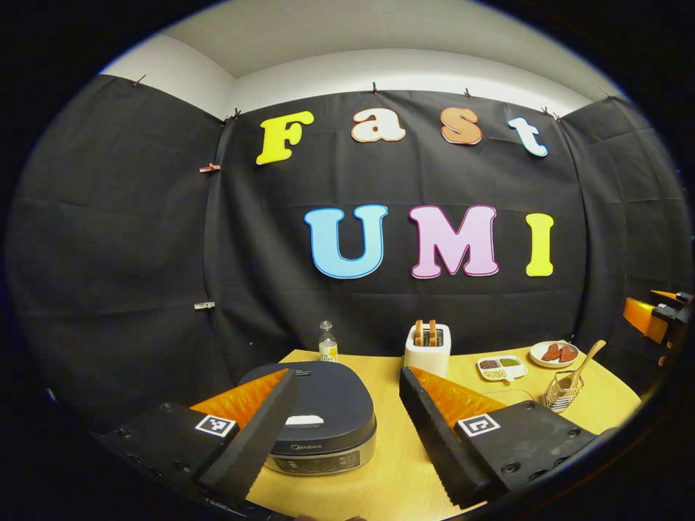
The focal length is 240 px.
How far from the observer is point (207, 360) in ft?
2.70

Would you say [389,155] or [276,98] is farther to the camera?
[276,98]

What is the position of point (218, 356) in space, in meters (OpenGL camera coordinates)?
(-0.623, -0.522, -0.899)

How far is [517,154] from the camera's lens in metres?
0.65

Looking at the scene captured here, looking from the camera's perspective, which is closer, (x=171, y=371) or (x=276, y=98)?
(x=171, y=371)

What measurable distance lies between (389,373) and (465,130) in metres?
1.04

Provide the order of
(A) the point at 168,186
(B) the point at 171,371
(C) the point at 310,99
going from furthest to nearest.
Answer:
(C) the point at 310,99, (A) the point at 168,186, (B) the point at 171,371

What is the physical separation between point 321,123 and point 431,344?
3.614ft

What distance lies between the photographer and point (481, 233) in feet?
2.30

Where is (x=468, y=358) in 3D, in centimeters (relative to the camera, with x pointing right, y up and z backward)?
(42.7, -39.2, -66.5)

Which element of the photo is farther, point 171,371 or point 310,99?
point 310,99

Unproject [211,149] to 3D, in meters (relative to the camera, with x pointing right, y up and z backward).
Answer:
(-0.719, 0.666, -0.925)

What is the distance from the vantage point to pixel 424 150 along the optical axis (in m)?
0.75

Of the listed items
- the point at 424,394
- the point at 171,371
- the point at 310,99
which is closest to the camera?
the point at 424,394

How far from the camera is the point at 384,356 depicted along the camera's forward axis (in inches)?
32.54

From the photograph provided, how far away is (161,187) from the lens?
673 mm

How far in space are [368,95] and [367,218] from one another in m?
0.72

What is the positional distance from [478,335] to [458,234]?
0.43 m

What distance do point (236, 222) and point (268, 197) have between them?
197mm

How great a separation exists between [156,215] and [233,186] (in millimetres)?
416

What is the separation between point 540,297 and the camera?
0.61 metres

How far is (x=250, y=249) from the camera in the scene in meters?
0.93

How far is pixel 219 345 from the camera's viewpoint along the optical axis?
92.3 cm
